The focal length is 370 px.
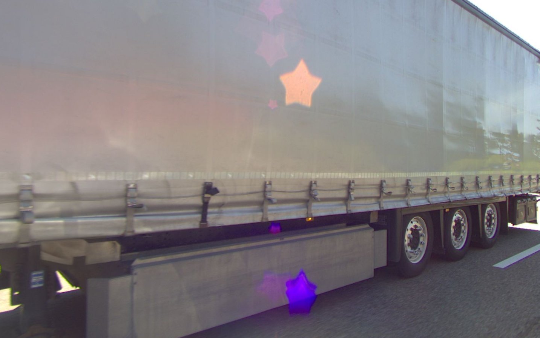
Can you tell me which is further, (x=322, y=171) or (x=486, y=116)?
(x=486, y=116)

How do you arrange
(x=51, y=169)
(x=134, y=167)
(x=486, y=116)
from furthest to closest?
(x=486, y=116), (x=134, y=167), (x=51, y=169)

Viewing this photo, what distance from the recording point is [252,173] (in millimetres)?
2859

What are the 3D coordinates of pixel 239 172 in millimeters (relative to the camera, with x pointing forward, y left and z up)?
(2807, 230, -26)

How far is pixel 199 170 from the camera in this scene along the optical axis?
8.48ft

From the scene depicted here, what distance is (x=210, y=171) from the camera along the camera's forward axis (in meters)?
2.65

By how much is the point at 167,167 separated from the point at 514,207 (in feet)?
25.1

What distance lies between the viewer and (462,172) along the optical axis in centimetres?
556

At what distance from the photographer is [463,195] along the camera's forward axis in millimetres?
5501

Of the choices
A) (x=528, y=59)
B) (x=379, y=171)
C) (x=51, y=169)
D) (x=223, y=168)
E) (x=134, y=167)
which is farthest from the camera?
(x=528, y=59)

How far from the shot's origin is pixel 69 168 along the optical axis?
2.07m

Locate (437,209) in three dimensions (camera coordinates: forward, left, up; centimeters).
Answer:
(566, -254, -59)

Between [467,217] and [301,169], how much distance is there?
4101 mm

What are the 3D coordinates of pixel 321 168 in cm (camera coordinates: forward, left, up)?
(339, -47, 0)

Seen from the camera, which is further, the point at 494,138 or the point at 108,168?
the point at 494,138

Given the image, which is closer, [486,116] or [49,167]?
[49,167]

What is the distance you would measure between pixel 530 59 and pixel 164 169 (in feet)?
26.4

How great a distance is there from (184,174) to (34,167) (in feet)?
2.85

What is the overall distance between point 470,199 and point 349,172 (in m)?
3.08

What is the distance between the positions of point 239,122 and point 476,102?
4.60m

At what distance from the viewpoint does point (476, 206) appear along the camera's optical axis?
20.9ft

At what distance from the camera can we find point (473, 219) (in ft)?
20.0

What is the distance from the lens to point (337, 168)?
11.4 ft
